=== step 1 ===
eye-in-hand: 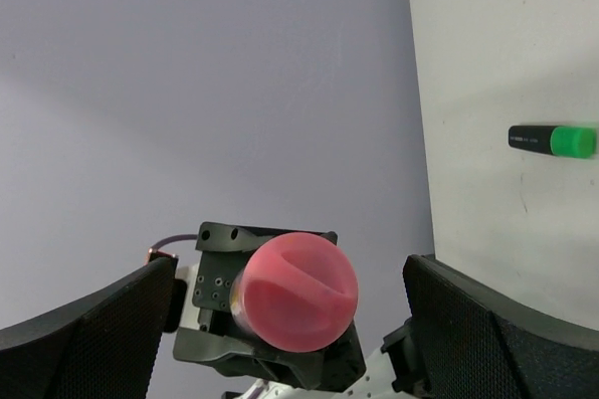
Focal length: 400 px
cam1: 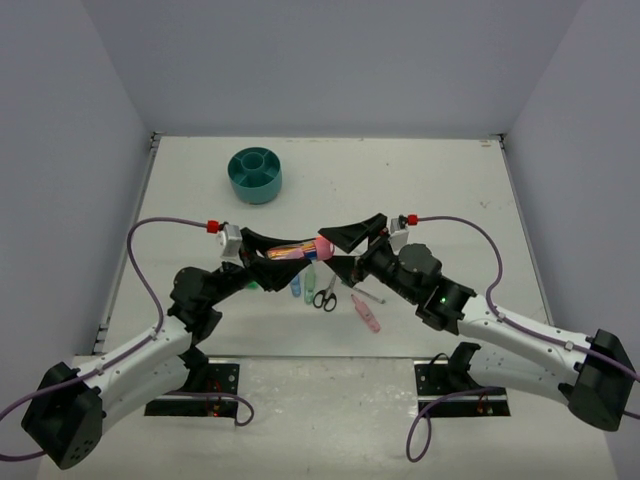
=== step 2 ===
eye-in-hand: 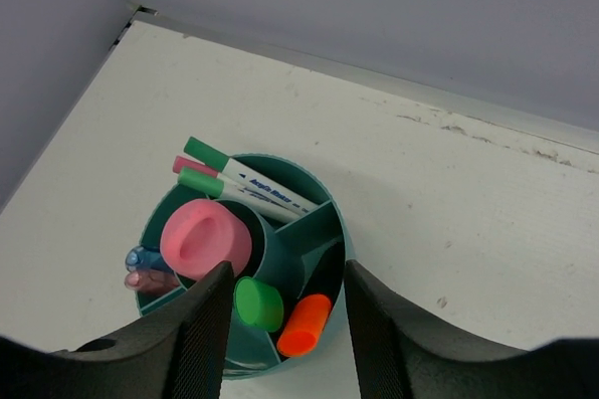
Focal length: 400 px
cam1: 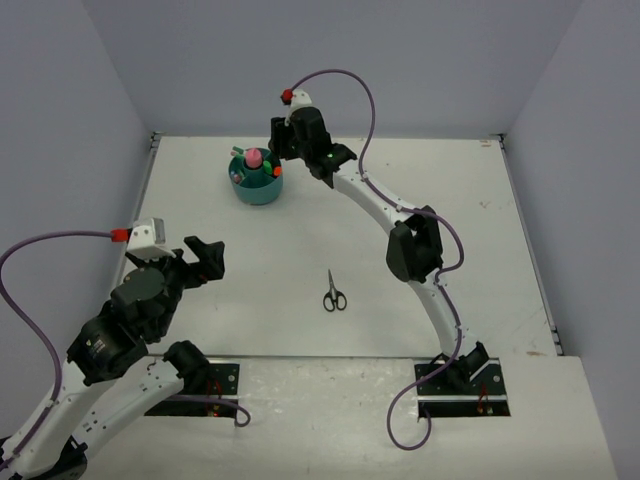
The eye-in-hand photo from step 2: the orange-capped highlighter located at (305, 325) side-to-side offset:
right by 8 mm
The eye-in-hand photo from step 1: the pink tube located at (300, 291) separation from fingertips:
18 mm
